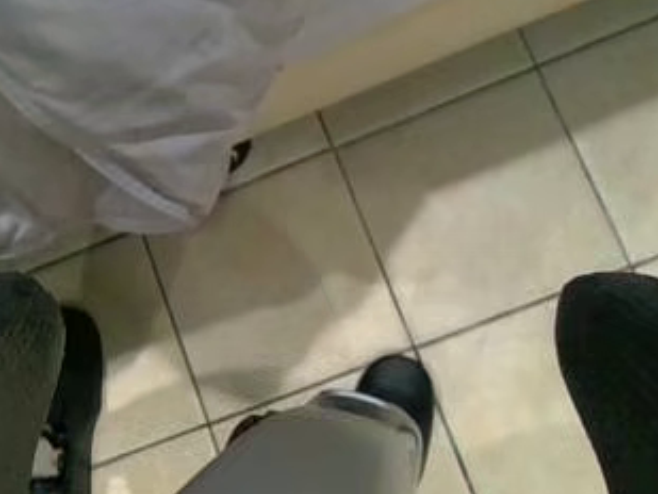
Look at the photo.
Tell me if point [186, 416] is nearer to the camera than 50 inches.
yes
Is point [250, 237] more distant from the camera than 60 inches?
no
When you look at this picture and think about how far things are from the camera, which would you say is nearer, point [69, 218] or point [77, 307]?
point [69, 218]
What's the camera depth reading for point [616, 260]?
27.1 inches
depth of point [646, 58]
27.8 inches
